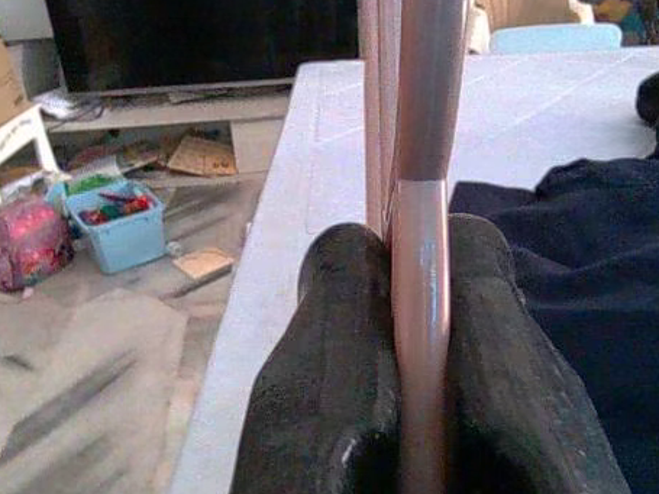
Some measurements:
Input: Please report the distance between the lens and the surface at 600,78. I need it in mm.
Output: 618mm
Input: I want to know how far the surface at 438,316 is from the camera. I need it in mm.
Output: 68mm
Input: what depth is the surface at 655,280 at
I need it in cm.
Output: 17.8cm
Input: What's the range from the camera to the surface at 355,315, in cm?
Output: 7.0cm
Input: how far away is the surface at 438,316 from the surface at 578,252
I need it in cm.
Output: 20.2cm
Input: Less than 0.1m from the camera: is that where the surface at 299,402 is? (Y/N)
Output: Y
